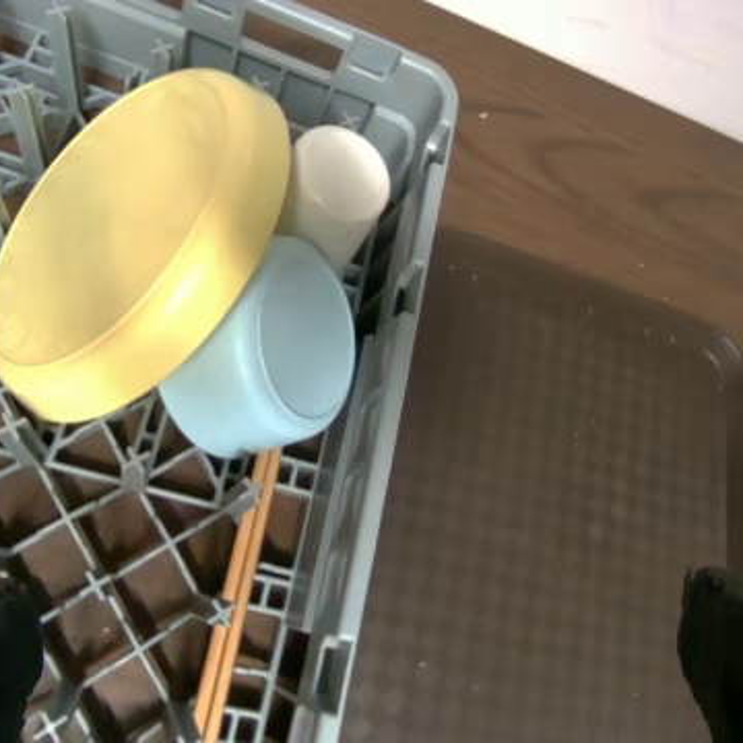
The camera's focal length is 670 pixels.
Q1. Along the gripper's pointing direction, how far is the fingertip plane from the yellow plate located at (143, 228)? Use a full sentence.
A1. Along the tool axis, the yellow plate sits beyond the tool tip by 0.201 meters.

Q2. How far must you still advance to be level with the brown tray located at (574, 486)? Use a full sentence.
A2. Measured along the approach axis, the fingertips are short of the brown tray by 0.305 meters.

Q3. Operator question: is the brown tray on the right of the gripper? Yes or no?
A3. yes

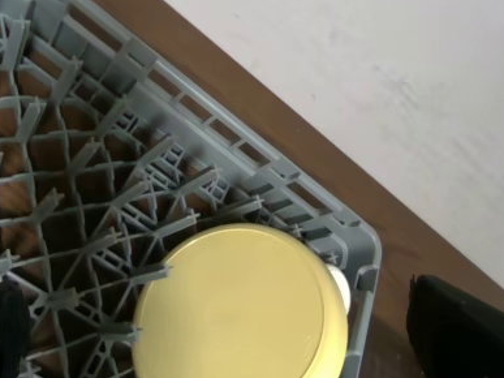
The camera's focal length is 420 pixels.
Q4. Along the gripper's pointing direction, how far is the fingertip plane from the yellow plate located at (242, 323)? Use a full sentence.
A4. Along the tool axis, the yellow plate sits beyond the tool tip by 0.168 meters.

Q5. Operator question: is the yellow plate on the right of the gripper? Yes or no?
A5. yes

